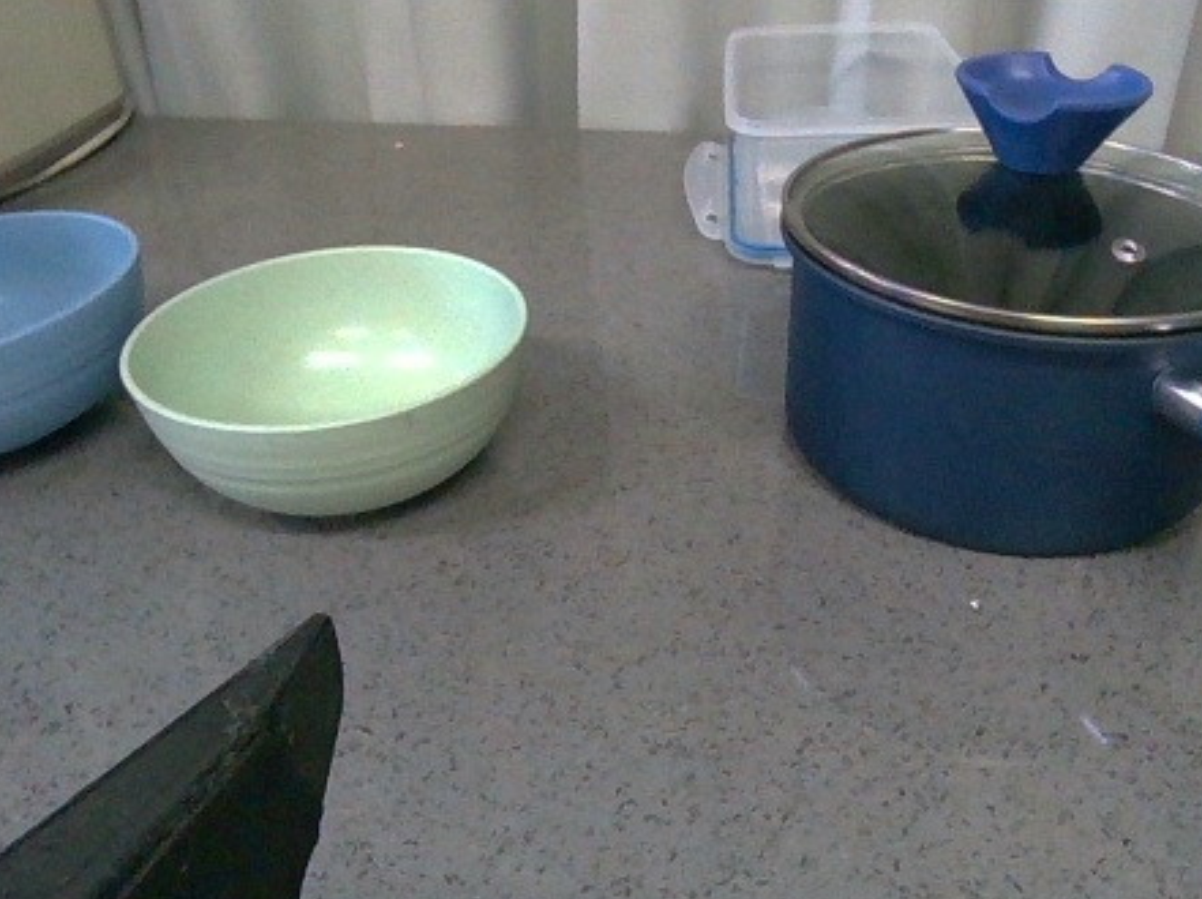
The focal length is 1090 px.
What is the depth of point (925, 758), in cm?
28.0
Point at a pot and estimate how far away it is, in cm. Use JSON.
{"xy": [1102, 409], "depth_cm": 31.3}
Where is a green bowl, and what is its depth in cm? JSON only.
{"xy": [328, 382], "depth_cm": 42.2}
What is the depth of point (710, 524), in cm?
36.6
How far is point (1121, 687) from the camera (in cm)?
30.0
